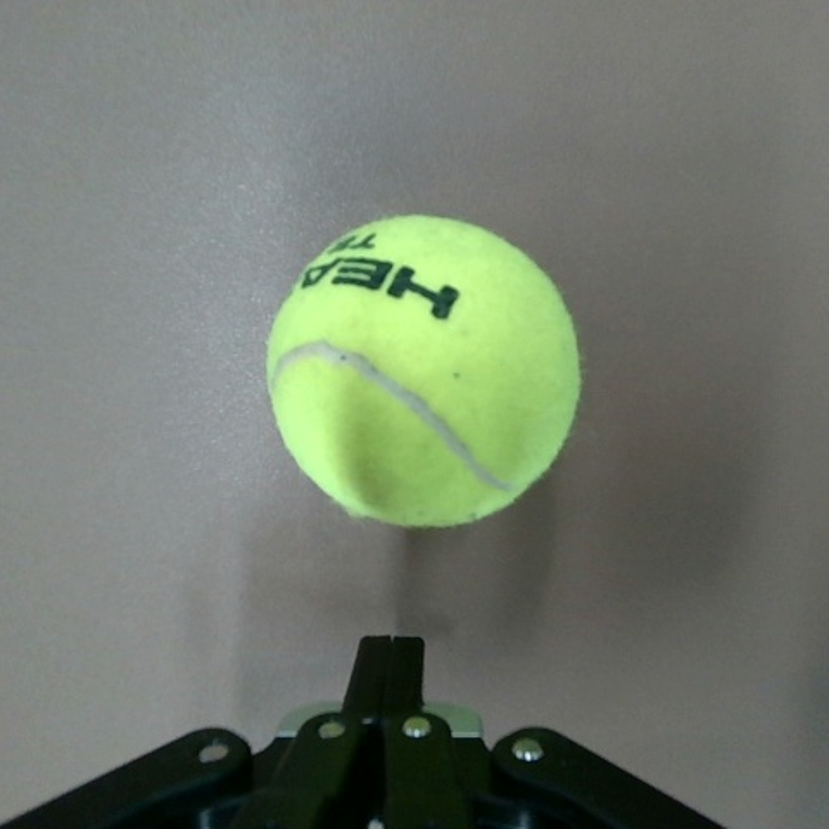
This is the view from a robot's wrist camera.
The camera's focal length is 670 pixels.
the tennis ball distance from lens ... 12 centimetres
the tennis ball width estimate ... 6 centimetres
